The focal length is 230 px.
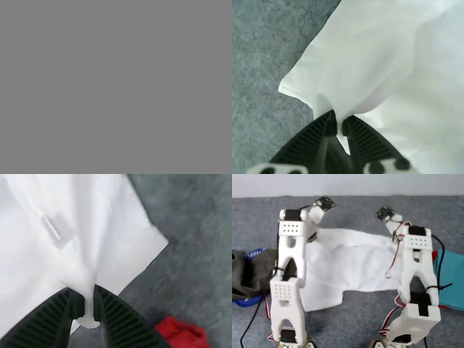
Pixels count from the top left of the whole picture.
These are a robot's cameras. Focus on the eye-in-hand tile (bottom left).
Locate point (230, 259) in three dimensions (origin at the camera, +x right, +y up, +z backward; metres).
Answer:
(0.114, 0.001, -0.239)

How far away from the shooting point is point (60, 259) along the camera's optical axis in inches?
6.60

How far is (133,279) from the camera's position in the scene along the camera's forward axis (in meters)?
0.208

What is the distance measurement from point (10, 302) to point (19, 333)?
0.094 metres

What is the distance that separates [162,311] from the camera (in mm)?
227

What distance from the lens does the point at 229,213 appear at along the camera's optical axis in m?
0.226

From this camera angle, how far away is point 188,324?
236 millimetres

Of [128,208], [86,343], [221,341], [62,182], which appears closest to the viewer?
[62,182]

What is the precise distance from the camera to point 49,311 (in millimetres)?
103

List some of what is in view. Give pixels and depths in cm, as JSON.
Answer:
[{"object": "red shirt", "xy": [182, 342], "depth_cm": 20.1}]

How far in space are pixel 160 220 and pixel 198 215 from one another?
0.039 m

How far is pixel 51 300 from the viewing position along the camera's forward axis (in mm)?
111

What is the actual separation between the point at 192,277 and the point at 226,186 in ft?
0.295

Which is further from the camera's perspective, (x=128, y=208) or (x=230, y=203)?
(x=230, y=203)

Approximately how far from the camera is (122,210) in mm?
181

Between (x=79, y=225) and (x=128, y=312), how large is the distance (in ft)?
0.275

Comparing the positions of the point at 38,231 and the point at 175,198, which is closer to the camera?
the point at 38,231

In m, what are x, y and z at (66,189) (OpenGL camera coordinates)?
(-0.036, 0.051, -0.161)
